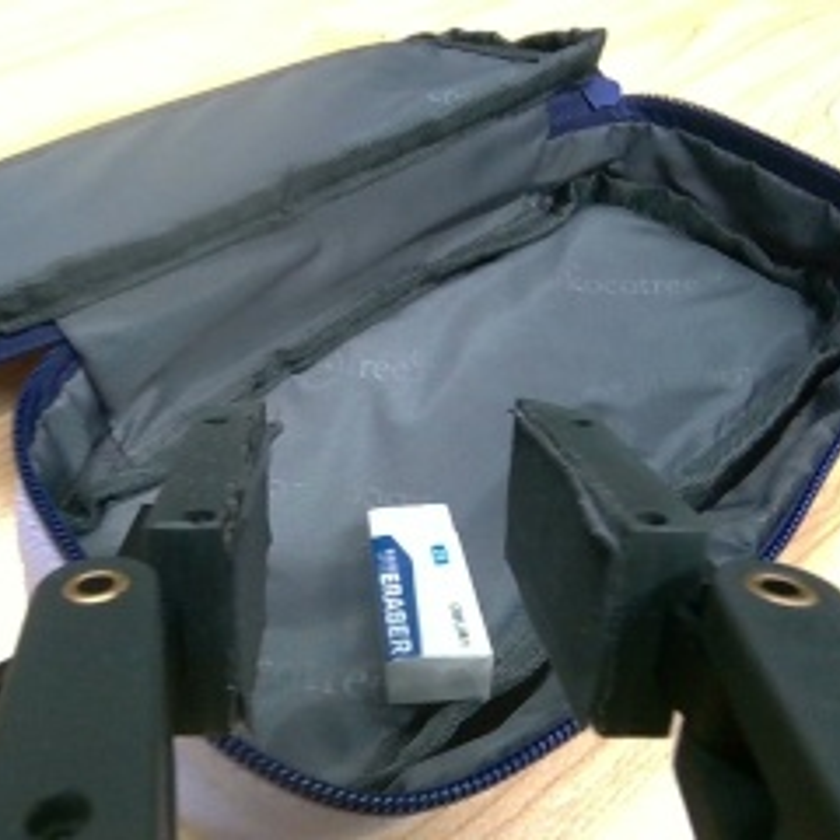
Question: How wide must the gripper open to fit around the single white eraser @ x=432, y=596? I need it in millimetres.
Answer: 17 millimetres.

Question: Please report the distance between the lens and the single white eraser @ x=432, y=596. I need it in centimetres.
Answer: 14.6 centimetres.

